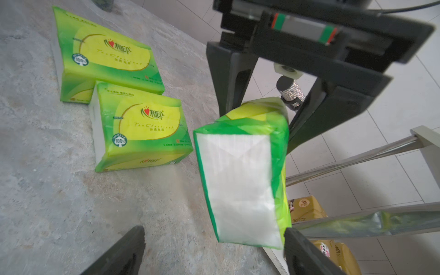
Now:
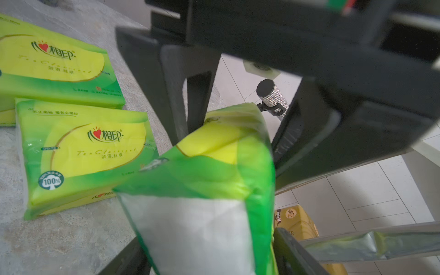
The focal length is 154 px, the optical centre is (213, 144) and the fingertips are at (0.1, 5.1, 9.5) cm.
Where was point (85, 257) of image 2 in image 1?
[132, 207]
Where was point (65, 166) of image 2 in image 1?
[127, 132]
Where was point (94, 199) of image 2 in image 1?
[140, 164]
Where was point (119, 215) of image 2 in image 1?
[156, 181]
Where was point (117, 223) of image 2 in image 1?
[154, 187]
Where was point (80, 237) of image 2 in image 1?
[129, 192]
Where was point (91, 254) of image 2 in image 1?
[137, 206]
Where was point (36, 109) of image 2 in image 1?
[109, 89]
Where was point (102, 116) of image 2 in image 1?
[150, 98]
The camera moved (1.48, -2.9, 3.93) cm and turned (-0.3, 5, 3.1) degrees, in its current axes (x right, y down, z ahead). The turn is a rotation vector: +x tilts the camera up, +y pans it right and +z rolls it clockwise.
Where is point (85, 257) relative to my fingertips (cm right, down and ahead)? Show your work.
Match in image 1: (132, 207)
Lens distortion: small
Corrected for the turn = (132, 207) rotated by (0.3, -5, -3.1) degrees = (118, 214)
Disparity in y = 214 - 257 = -43 px
Pixels from centre = 214 - 144 = 70 px
Depth = (focal length * move down - pixels from centre * move ahead) / disparity = (154 * (-2.9) - 70 * 3.93) / (-43) = (-446.6 - 275.1) / (-43) = -721.7 / (-43) = 16.8 cm
Right of the camera ≈ -14.1 cm
Down from the camera ≈ 11.5 cm
Offset = (right, down, depth) - fingertips = (-14.1, 11.5, 16.8) - (0.1, 5.1, 9.5) = (-14.2, 6.4, 7.3) cm
If I closed now, would that point be between the fingertips? no
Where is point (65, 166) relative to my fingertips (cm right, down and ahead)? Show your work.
Match in image 1: (127, 132)
Lens distortion: small
Corrected for the turn = (127, 132) rotated by (0.3, -5, -3.1) degrees = (108, 136)
Disparity in x = 108 - 65 = 43 px
Pixels from centre = 108 - 213 = -105 px
Depth = (focal length * move right - pixels from centre * move ahead) / disparity = (154 * 1.48 - (-105) * 3.93) / 43 = (227.92 - (-412.65)) / 43 = 640.57 / 43 = 14.9 cm
Right of the camera ≈ -14.4 cm
Down from the camera ≈ 1.9 cm
Offset = (right, down, depth) - fingertips = (-14.4, 1.9, 14.9) - (0.1, 5.1, 9.5) = (-14.5, -3.2, 5.4) cm
If I closed now, would that point be between the fingertips? no
